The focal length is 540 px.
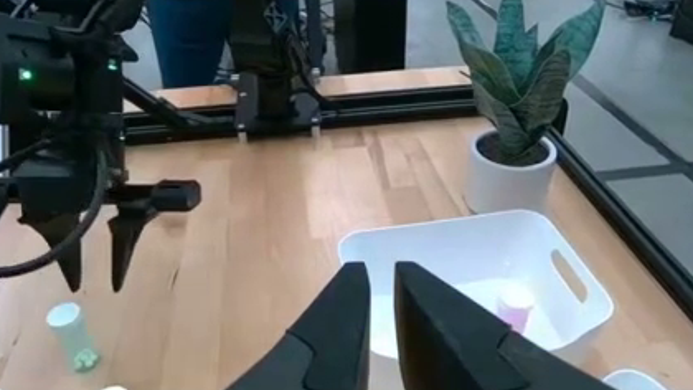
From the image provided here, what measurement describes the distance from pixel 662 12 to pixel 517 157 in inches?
149.86

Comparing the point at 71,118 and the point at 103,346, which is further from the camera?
the point at 103,346

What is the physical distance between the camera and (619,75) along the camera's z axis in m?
2.972

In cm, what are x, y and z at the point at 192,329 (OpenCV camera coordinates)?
(-14.3, 12.4, 49.1)

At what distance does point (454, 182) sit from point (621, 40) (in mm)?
3287

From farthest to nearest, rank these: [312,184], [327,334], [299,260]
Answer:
[312,184], [299,260], [327,334]

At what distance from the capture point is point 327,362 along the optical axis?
66mm

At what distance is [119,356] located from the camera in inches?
18.40

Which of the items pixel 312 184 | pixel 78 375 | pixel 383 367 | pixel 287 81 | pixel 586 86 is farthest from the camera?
pixel 586 86

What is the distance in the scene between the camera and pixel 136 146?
0.764m

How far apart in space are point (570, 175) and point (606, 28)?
3.392 m

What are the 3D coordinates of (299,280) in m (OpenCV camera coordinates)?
(-0.048, 0.086, 0.541)

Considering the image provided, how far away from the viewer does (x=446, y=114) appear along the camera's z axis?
815 mm

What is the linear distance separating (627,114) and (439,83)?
208.8cm

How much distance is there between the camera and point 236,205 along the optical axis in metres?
0.646

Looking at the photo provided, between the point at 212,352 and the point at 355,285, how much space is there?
41.3 centimetres

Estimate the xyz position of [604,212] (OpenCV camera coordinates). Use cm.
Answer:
(29.3, 2.0, 61.1)

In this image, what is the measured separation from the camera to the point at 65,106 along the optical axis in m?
0.392

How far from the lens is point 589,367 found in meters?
0.452

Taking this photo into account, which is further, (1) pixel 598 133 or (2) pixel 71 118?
(1) pixel 598 133

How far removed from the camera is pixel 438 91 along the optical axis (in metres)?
0.852

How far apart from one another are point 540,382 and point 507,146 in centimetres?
55.4

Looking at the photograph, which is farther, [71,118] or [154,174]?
[154,174]
